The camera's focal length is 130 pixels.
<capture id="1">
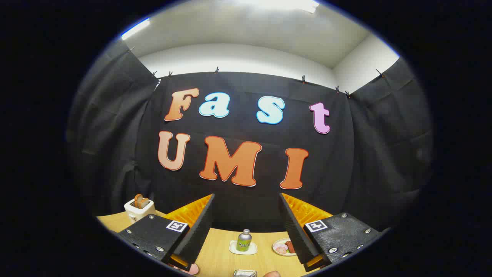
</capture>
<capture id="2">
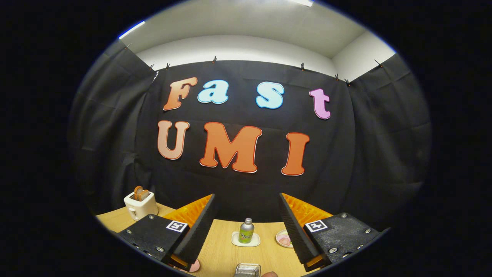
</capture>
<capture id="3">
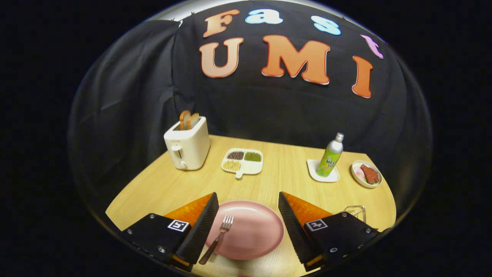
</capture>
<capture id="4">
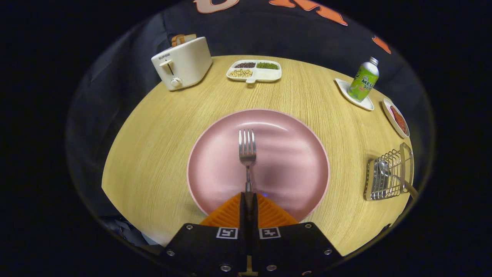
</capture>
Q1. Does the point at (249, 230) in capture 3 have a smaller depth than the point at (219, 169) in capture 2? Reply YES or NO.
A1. YES.

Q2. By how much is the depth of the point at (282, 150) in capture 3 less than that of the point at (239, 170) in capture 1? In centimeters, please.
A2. 10.3 centimetres.

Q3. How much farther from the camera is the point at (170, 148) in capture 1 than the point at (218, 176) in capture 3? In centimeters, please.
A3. 35.1 centimetres.

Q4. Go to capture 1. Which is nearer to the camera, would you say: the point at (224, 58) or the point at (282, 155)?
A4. The point at (282, 155).

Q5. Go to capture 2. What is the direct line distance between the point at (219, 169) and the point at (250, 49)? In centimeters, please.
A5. 144.3 centimetres.

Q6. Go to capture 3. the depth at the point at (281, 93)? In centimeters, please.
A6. 59.5 centimetres.

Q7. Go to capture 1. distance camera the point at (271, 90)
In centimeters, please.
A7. 85.7 centimetres.

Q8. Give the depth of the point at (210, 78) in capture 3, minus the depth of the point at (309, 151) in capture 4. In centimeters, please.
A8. 49.0 centimetres.

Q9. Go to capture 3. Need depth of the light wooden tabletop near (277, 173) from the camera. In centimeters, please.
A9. 44.7 centimetres.

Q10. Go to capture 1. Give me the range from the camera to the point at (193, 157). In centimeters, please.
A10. 74.9 centimetres.

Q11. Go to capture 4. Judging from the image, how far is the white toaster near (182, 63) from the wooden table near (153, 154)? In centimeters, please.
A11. 26.7 centimetres.

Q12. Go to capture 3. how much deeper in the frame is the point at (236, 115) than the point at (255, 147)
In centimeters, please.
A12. 12.3 centimetres.

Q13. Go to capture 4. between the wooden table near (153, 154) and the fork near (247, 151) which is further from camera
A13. The wooden table.

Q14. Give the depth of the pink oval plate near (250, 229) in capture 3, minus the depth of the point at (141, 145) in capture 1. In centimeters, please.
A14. -57.2 centimetres.

